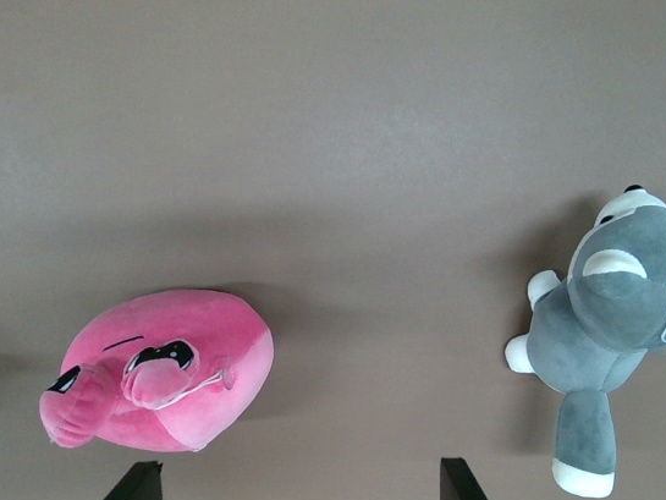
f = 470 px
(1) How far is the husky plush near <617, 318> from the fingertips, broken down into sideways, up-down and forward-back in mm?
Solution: right: 231; up: 19; forward: 197
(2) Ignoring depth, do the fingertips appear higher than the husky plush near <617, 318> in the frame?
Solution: no
